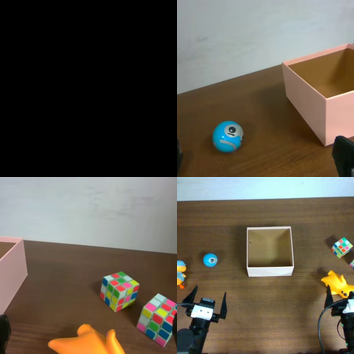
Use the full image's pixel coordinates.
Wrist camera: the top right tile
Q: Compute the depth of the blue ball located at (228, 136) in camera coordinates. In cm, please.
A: I'd say 28.6 cm.
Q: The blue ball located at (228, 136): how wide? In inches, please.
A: Probably around 2.2 in.
